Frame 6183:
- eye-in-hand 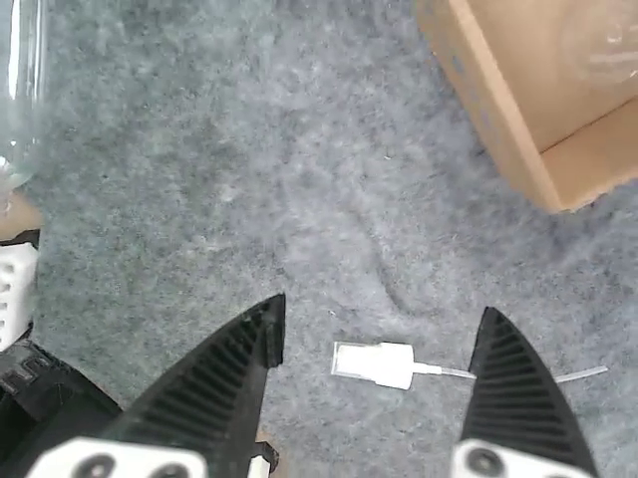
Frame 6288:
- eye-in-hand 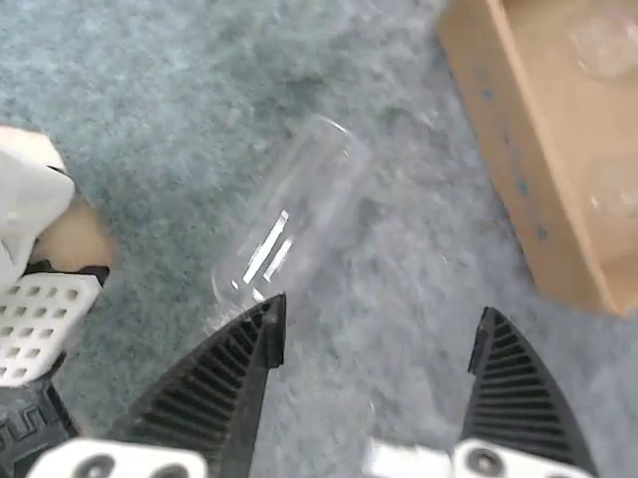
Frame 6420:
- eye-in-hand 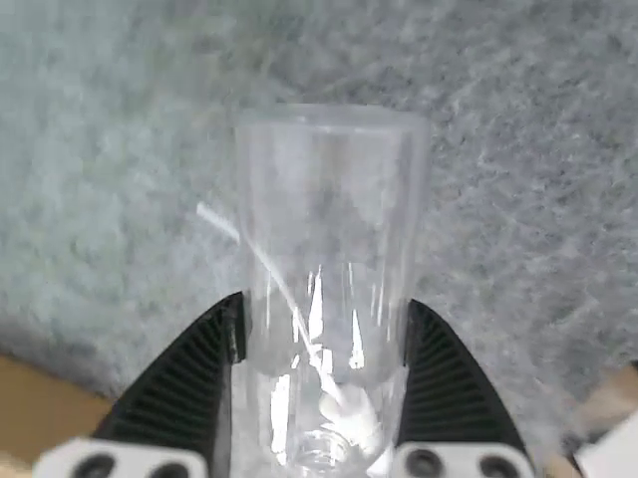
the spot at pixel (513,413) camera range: 0.21 metres.
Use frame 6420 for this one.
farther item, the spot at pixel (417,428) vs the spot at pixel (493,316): The spot at pixel (493,316).
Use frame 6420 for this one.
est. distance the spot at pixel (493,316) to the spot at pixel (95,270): 0.18 metres.
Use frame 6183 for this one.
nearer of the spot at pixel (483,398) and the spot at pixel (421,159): The spot at pixel (483,398).
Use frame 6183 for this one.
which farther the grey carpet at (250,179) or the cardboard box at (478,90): The grey carpet.
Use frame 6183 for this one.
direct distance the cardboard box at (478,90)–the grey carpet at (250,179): 0.11 metres.
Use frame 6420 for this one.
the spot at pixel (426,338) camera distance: 0.12 metres.
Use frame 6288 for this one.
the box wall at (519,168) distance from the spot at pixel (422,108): 0.06 metres.
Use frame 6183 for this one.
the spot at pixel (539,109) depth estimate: 0.20 metres.
